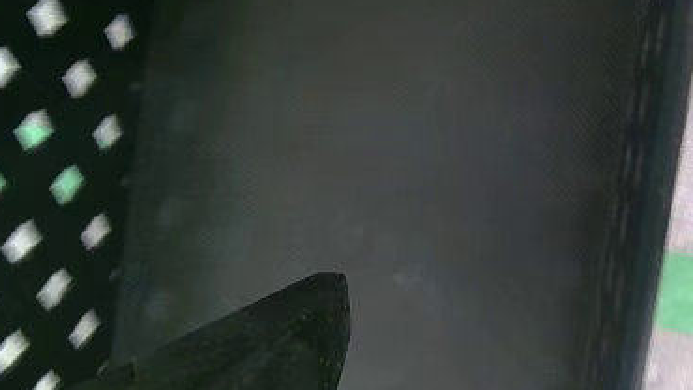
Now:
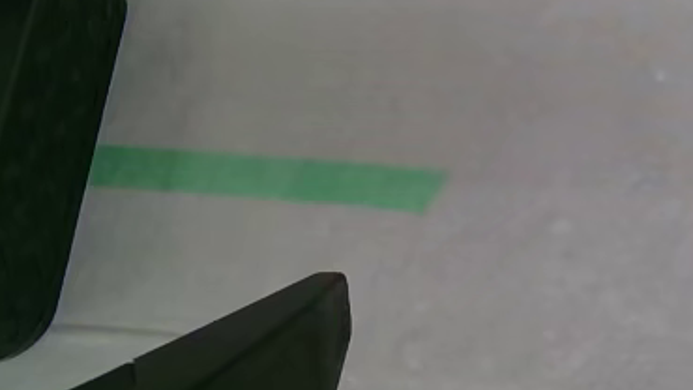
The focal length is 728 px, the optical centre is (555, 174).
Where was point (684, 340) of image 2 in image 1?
out of view
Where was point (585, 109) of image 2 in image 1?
out of view
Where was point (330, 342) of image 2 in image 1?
on the gripper
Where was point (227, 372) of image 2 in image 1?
on the gripper
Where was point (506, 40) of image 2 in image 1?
out of view
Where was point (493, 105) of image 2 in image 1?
out of view
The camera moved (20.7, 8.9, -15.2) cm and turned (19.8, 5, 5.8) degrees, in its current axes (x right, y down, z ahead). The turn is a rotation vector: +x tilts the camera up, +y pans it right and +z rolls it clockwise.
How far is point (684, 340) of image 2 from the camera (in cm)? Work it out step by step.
Same point in image 1: out of view, so can't triangulate
Depth by eye ≈ 29.2 cm
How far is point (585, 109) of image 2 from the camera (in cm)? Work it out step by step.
Same point in image 1: out of view, so can't triangulate
Depth by eye ≈ 32.1 cm
